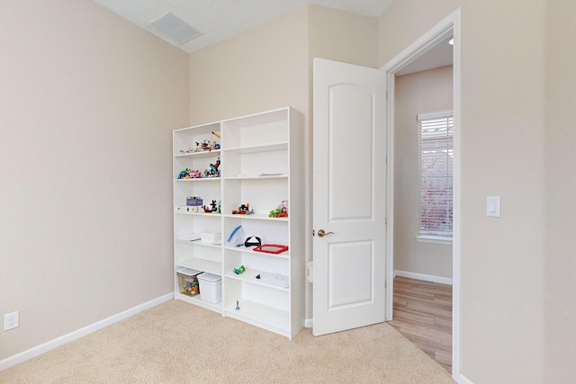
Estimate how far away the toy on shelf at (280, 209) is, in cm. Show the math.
Opposite edges: (268, 215), (288, 215)
Real size ≈ 18.2 cm
Apparent size = 288 - 268 = 20 px
Focal length ≈ 250 px
Depth = focal length * real size / apparent size = 250 * 18.2 / 20 = 227.5 cm
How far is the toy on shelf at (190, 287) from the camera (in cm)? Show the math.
Opposite edges: (181, 291), (199, 291)
Real size ≈ 20.1 cm
Apparent size = 199 - 181 = 18 px
Depth = focal length * real size / apparent size = 250 * 20.1 / 18 = 279.2 cm
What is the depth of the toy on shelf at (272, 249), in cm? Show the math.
Opposite edges: (253, 249), (288, 249)
Real size ≈ 32.8 cm
Apparent size = 288 - 253 = 35 px
Depth = focal length * real size / apparent size = 250 * 32.8 / 35 = 234.3 cm
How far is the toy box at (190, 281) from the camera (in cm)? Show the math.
Opposite edges: (188, 268), (188, 296)
Real size ≈ 31.6 cm
Apparent size = 296 - 268 = 28 px
Depth = focal length * real size / apparent size = 250 * 31.6 / 28 = 282.1 cm
